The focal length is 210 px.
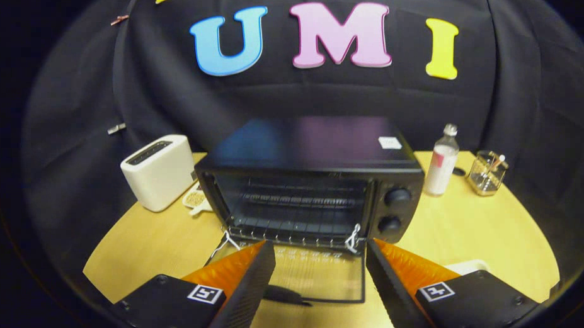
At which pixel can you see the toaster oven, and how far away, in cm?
(313, 178), 25.8 cm

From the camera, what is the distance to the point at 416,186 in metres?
0.24

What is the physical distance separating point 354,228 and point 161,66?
0.98m

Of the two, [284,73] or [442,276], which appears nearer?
[442,276]

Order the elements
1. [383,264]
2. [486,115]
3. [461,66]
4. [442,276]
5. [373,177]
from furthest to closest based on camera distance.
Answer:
1. [486,115]
2. [461,66]
3. [373,177]
4. [383,264]
5. [442,276]

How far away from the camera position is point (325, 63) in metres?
0.64

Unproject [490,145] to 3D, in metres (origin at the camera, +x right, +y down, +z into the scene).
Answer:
(0.945, -0.099, 0.645)

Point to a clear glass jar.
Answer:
(487, 173)

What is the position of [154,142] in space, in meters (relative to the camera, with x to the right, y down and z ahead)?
(-0.416, -0.070, 0.518)

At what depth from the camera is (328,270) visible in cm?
30.3

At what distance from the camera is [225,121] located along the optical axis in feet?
2.65

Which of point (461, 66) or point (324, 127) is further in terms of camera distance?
point (461, 66)

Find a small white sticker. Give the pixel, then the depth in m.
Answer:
(390, 141), 0.304 m

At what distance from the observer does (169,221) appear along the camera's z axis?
44.3 cm

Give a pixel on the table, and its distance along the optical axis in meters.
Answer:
[463,228], 0.300 meters

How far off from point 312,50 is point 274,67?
15.0 centimetres

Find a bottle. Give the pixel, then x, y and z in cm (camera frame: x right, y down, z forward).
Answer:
(441, 160), at (33.7, -0.7, 38.1)

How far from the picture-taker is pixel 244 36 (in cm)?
60.8

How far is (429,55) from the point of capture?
1.779ft

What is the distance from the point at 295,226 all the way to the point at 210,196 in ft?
0.52

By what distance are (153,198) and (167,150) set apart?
0.15 meters

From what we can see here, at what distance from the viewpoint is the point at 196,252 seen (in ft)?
1.18
